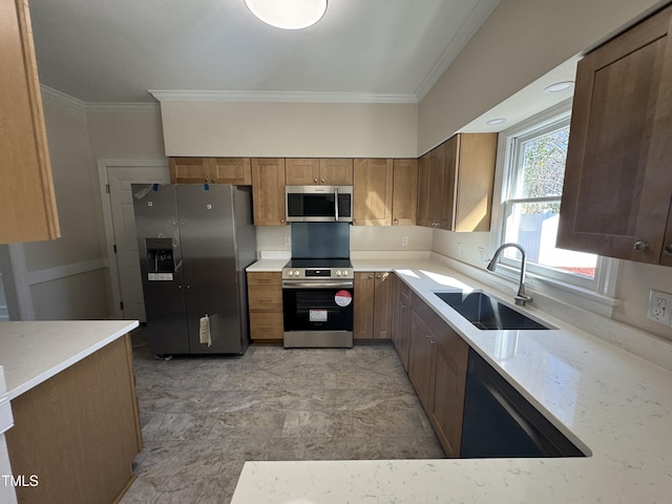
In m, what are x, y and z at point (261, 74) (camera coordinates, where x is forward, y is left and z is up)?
(2.34, 0.68, 1.63)

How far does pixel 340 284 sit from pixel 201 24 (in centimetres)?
231

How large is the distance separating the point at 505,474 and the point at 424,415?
1.53 metres

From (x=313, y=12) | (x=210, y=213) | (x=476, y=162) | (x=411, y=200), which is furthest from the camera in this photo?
(x=411, y=200)

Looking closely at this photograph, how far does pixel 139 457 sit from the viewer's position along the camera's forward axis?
1603 millimetres

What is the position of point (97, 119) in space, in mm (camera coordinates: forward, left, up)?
(3072, 2861, 1591)

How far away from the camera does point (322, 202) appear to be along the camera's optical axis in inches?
112

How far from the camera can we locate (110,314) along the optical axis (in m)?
3.35

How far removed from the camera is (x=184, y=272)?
254cm

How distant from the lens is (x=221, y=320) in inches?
103

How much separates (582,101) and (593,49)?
0.18 m

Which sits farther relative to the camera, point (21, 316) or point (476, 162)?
point (21, 316)

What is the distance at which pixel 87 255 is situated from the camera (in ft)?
10.2

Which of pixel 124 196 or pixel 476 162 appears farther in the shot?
pixel 124 196

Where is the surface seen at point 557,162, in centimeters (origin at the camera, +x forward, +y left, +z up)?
(159, -137, 56)

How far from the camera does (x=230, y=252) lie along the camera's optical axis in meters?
2.53

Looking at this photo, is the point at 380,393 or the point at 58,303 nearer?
the point at 380,393

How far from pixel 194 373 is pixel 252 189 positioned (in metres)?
1.96

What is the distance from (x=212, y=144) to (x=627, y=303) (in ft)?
11.3

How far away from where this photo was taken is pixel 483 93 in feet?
5.30

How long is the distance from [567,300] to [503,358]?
0.70 metres

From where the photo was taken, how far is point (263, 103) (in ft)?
9.09

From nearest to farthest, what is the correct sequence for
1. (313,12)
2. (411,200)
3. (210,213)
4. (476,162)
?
(313,12) < (476,162) < (210,213) < (411,200)
